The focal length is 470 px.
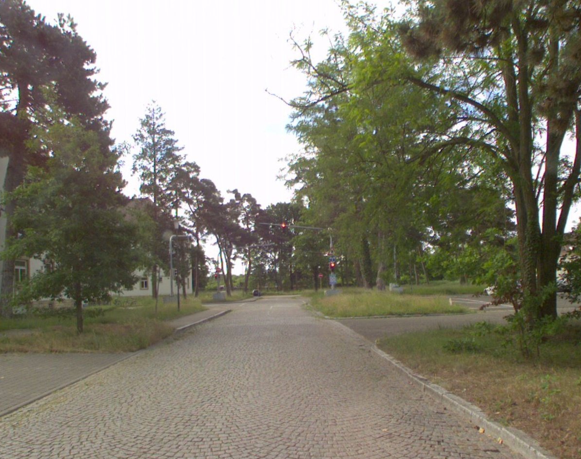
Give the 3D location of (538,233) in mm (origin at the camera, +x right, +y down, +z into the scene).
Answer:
(4910, 116, 9675)

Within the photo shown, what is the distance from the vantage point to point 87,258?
1472 centimetres

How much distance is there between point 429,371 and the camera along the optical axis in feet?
24.7

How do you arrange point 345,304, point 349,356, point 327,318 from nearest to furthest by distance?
point 349,356 → point 327,318 → point 345,304

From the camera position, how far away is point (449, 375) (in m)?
7.12

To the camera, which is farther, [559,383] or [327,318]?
[327,318]

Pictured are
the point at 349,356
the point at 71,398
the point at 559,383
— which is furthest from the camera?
the point at 349,356

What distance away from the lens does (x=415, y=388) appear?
7082mm

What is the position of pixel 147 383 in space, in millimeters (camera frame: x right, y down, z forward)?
(-2412, 2563, 7612)

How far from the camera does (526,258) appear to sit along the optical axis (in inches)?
384

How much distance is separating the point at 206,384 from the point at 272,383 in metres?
1.04

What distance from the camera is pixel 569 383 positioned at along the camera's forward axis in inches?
211

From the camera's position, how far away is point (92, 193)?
1523 cm

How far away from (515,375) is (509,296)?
2.41 metres

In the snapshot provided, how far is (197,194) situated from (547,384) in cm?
5593

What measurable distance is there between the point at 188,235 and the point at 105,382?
41203mm

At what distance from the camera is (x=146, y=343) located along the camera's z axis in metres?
13.5

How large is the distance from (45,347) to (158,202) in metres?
45.0

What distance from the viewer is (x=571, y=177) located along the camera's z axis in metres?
11.4

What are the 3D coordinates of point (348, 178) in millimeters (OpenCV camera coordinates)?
(1269, -1090, 10864)

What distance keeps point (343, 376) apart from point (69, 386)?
490 centimetres

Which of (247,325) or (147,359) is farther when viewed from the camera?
(247,325)

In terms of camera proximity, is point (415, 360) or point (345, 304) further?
point (345, 304)
